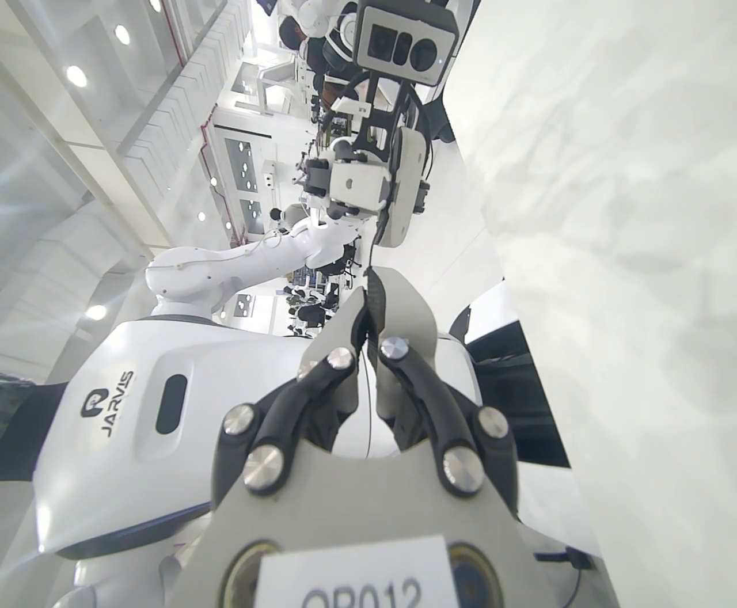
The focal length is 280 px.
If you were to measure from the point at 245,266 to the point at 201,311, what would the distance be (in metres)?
0.12

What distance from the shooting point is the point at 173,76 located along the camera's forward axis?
456.4cm

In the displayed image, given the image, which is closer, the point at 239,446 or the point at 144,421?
the point at 239,446

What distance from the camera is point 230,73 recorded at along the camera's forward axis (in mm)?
5374

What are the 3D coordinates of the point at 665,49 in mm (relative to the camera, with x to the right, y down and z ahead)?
(183, -151, 159)

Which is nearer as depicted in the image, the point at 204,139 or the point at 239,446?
the point at 239,446

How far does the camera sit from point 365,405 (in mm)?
386

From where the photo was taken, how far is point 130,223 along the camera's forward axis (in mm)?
4444

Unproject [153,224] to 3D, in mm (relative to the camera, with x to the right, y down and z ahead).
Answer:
(-3832, -1183, 4478)

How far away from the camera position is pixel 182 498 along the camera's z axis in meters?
0.30

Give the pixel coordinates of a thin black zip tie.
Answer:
(372, 257)

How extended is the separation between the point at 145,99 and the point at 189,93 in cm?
70.1

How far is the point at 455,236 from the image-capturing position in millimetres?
1667

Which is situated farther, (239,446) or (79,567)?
(79,567)

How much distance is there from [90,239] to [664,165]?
5.90 m

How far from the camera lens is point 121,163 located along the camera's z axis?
3695 millimetres

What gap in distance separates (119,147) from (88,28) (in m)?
1.39

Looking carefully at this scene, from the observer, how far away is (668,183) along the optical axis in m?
0.15
